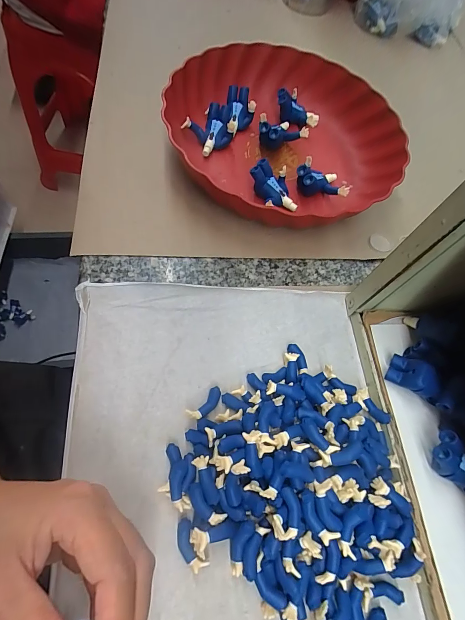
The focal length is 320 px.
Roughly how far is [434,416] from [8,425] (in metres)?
0.359

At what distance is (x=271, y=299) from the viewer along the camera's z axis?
282 mm

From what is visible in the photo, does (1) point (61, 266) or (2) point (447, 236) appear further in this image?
(1) point (61, 266)

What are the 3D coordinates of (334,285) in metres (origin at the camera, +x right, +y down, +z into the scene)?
(0.096, -0.023, 0.300)

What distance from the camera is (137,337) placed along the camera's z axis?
0.256m

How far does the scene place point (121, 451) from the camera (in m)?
0.221

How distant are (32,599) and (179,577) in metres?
0.094

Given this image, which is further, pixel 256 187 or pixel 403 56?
pixel 403 56

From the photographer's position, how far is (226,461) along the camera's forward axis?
0.671ft

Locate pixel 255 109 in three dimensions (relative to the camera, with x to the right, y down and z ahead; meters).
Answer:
(0.026, -0.222, 0.356)

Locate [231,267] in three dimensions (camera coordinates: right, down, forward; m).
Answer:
(-0.001, -0.039, 0.292)

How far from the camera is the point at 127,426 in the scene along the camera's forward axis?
22.8cm

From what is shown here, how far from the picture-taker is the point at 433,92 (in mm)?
603

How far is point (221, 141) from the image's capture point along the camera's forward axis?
13.46 inches

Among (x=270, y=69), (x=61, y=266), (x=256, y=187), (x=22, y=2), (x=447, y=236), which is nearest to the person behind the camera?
(x=447, y=236)

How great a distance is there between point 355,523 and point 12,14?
4.175 ft

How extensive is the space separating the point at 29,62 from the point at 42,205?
1.605ft

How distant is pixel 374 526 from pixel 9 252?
1153mm

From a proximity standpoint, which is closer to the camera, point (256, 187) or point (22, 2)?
point (256, 187)

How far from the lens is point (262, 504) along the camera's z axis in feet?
0.655

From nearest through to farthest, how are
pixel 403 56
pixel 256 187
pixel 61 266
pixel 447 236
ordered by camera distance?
pixel 447 236 < pixel 256 187 < pixel 403 56 < pixel 61 266

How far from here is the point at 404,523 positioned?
209 millimetres

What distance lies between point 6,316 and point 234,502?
0.999 m
